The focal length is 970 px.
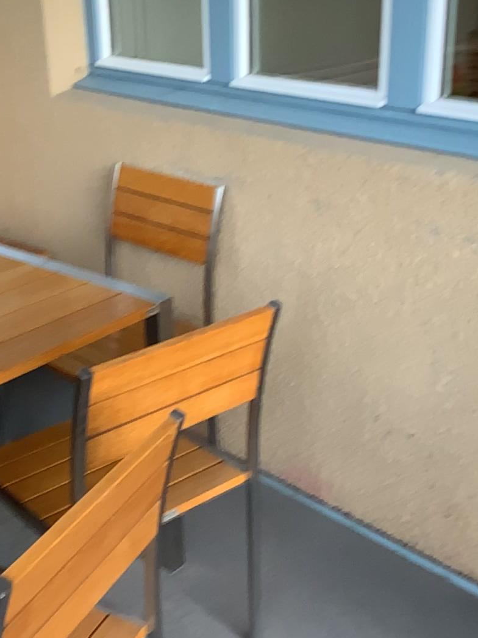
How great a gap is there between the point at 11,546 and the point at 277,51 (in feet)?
8.90

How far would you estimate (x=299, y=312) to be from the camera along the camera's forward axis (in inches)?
100

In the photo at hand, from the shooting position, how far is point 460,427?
2.28m

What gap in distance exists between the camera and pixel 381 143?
228 centimetres

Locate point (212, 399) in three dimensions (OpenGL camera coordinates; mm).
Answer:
(-49, -149, -1801)

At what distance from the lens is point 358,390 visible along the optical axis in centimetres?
248

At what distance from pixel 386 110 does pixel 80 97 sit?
1.08 m

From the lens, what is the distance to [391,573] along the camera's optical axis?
2442mm

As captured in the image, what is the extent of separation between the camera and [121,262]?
294 cm

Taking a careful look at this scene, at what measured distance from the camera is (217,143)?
2.61 meters

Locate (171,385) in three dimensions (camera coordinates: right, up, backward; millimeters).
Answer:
(-118, -116, -1686)

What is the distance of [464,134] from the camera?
7.13 feet

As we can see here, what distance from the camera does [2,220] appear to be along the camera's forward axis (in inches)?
138

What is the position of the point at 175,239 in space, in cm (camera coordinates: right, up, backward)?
(-18, 22, -271)

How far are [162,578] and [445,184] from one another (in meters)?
1.18
